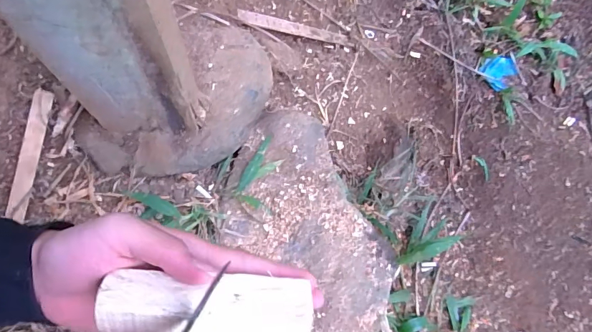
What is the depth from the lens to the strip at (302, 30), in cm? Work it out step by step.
Opposite edges: (237, 15), (350, 41)
True size parallel to the image plane ≈ 17.2 cm
Size in pixels = √((350 − 237)² + (41 − 15)²) = 116 px
Focal length ≈ 410 px
Depth = focal length × true size ÷ size in pixels = 410 × 17.2 ÷ 116 = 60.8 cm
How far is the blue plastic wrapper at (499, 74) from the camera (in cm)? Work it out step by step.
Opposite edges: (487, 58), (508, 87)
True size parallel to the image plane ≈ 7.0 cm
Size in pixels = √((508 − 487)² + (87 − 58)²) = 36 px
Depth = focal length × true size ÷ size in pixels = 410 × 7.0 ÷ 36 = 79.7 cm
